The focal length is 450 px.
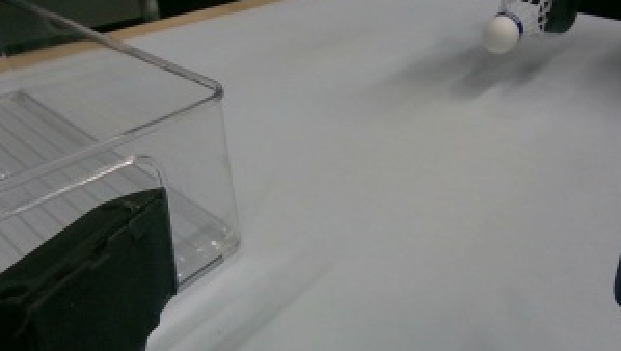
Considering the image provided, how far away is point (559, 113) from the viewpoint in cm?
32.2

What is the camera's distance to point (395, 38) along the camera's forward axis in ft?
1.518

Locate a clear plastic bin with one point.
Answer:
(69, 138)

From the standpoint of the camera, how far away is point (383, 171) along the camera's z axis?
26.4 centimetres

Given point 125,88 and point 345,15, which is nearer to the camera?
point 125,88

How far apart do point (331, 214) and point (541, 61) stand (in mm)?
297

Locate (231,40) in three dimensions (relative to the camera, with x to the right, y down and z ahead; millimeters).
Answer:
(-76, -132, 456)

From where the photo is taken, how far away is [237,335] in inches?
6.87

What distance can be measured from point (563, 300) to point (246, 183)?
17.0cm

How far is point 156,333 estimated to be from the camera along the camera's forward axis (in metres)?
0.177

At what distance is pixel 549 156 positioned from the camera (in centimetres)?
27.5

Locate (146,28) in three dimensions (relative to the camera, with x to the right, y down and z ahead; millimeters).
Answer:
(-176, -160, 513)

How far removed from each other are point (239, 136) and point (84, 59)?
0.316ft

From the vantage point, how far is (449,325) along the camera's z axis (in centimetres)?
17.4

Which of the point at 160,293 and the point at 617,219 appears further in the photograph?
the point at 617,219

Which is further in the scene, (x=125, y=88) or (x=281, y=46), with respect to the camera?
(x=281, y=46)

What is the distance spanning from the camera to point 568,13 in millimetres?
326

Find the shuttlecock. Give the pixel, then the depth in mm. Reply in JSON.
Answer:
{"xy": [526, 5], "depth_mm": 323}
